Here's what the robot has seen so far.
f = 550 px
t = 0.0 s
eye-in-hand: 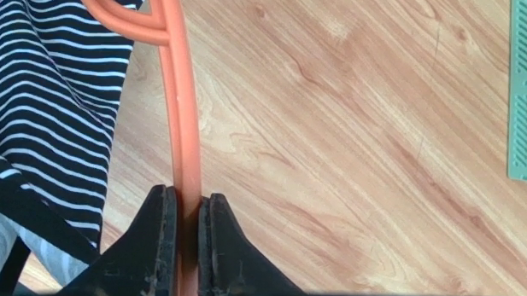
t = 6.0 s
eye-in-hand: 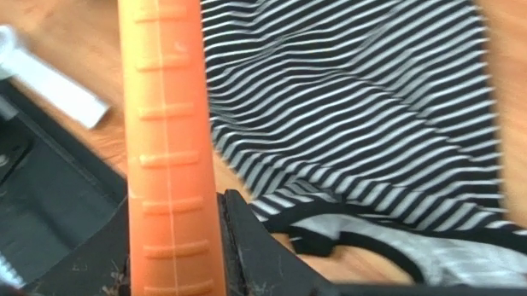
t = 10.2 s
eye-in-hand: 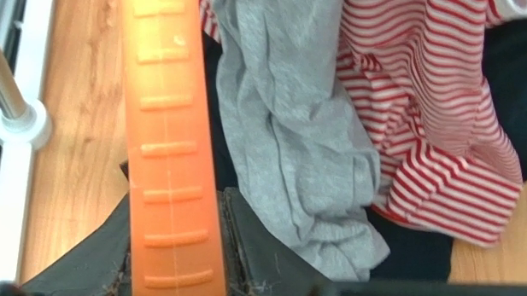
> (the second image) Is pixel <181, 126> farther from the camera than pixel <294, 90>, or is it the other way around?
Pixel <294, 90>.
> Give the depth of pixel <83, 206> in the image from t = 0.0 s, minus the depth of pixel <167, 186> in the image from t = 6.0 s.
10.4 in.
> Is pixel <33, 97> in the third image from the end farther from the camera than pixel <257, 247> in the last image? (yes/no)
Yes.
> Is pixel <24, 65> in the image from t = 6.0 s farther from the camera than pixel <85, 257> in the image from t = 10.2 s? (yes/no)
Yes.
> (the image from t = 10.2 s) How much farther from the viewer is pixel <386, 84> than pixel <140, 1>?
14.9 in.
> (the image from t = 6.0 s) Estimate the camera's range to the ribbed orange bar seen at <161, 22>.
3.4 in.
